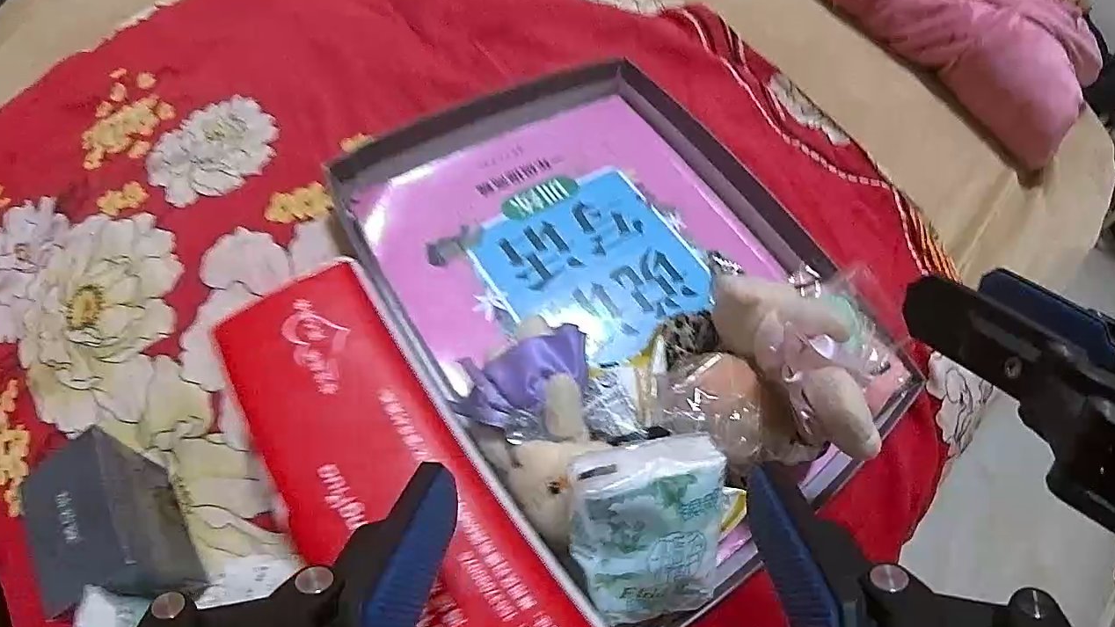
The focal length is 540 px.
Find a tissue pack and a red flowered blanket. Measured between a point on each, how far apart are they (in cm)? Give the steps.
Tissue pack: at (656, 525), depth ≈ 18.0 cm
Red flowered blanket: at (366, 13), depth ≈ 38.2 cm
Offset in the image plane ≈ 41.5 cm
Depth offset = 38.2 - 18.0 = 20.2 cm
Total distance = sqrt(offset in the image plane^2 + depth offset^2) = sqrt(41.5^2 + 20.2^2) = 46.2 cm
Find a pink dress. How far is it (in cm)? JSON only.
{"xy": [797, 347], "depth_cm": 20.4}
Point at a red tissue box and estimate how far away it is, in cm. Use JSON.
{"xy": [347, 419], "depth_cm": 16.6}
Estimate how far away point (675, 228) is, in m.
0.329
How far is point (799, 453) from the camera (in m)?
0.227
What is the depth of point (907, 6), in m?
0.471
